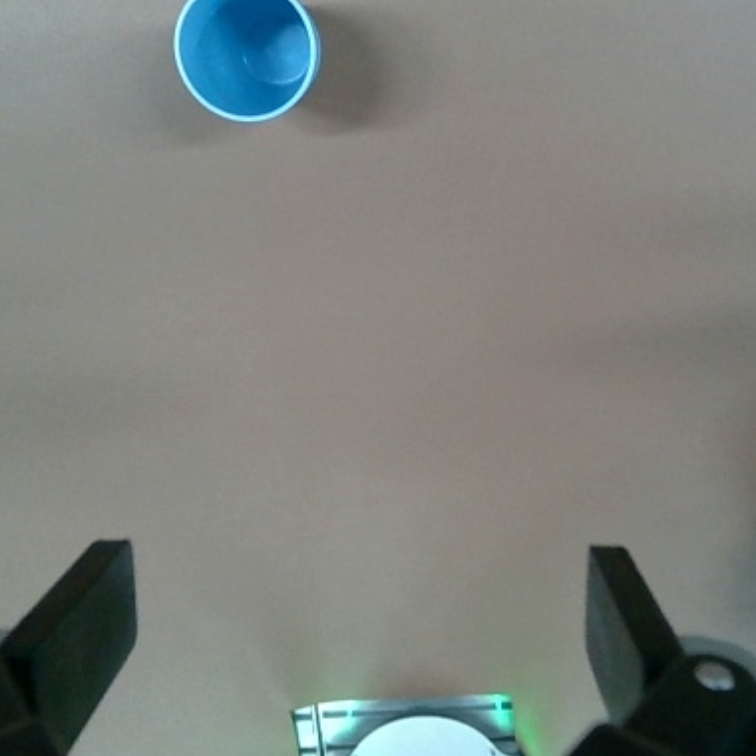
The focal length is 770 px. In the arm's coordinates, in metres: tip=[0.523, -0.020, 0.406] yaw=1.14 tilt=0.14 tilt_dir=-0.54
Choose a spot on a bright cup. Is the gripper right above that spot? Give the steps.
Bright cup: at (247, 42)
Going straight down, the gripper lands at: (406, 221)
Offset right in the picture ≈ -0.106 m
Offset up in the picture ≈ 0.125 m
Picture right, in the arm's axes = (cos(yaw), sin(yaw)) = (cos(1.14), sin(1.14)) = (0.418, 0.909)
Picture up, in the arm's axes = (-sin(yaw), cos(yaw)) = (-0.909, 0.418)
Move = offset right × picture right + offset up × picture up = -0.106 × (0.418, 0.909) + 0.125 × (-0.909, 0.418) = (-0.158, -0.044) m
New position = tip + move = (0.523, -0.020) + (-0.158, -0.044) = (0.365, -0.064) m
Distance to move = √((-0.158)² + (-0.044)²) = 0.164 m
Lined up (within 0.02 m)? 0.164 ≥ 0.02, so no
